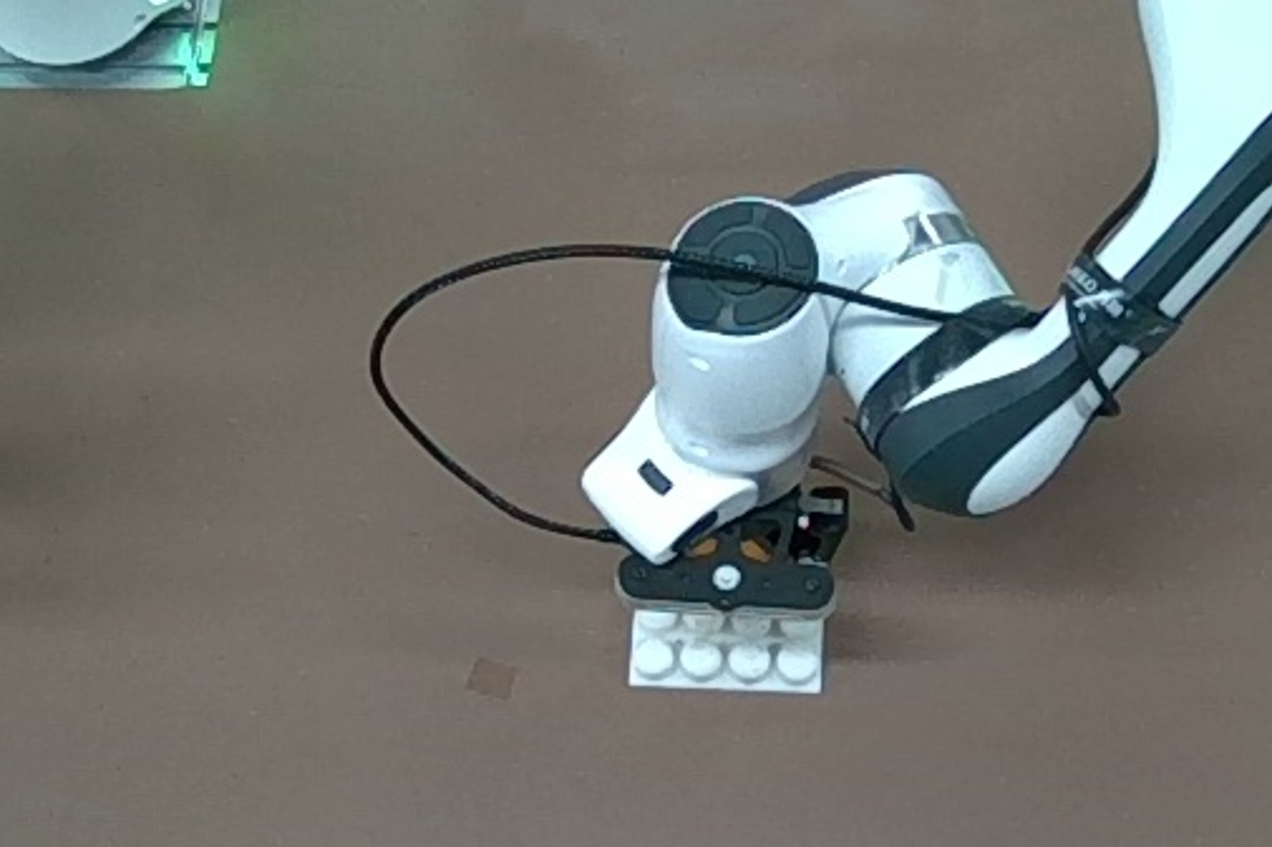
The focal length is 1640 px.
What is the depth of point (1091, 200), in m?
1.23
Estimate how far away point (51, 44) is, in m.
1.25
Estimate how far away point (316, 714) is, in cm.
110.4
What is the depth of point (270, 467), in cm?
116.4
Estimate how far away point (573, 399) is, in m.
1.18
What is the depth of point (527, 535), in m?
1.15
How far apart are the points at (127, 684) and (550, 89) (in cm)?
54.7
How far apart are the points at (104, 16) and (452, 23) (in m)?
0.26
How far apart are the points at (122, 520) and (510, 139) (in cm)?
40.7
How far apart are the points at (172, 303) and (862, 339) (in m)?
0.63
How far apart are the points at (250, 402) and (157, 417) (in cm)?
6.6
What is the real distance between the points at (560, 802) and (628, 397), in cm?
30.2
